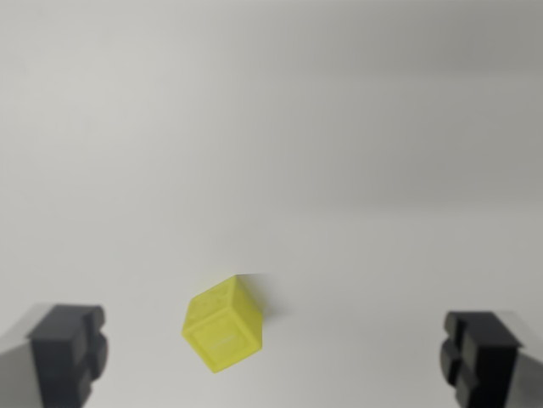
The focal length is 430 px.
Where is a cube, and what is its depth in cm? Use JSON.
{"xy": [222, 323], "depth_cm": 38.7}
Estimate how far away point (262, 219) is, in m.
0.406
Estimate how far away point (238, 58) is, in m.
0.352
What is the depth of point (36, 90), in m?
0.354
